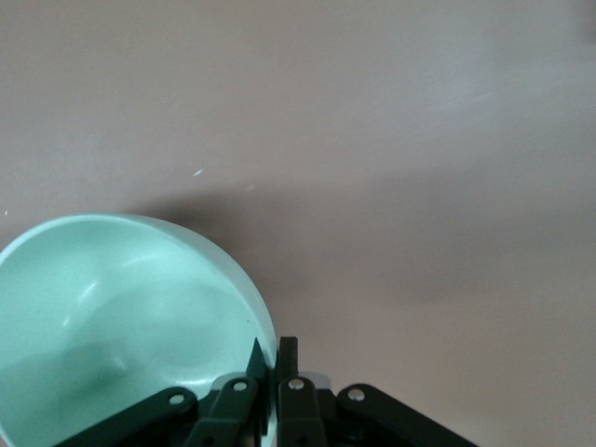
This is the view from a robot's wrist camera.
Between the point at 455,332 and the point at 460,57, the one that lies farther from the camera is the point at 455,332.
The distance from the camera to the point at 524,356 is 39.9 centimetres.
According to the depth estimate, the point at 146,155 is 39.1 centimetres from the camera.
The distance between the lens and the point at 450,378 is 41.3 centimetres.
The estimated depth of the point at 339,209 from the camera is 38.5 centimetres.
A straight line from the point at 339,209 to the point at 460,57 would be 18.8 centimetres long.
